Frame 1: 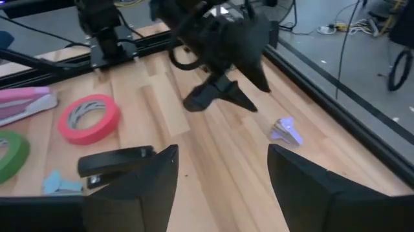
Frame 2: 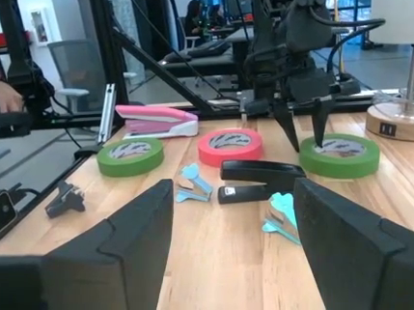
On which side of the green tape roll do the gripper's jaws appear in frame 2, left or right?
Left

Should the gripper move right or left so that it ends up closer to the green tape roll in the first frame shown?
Left

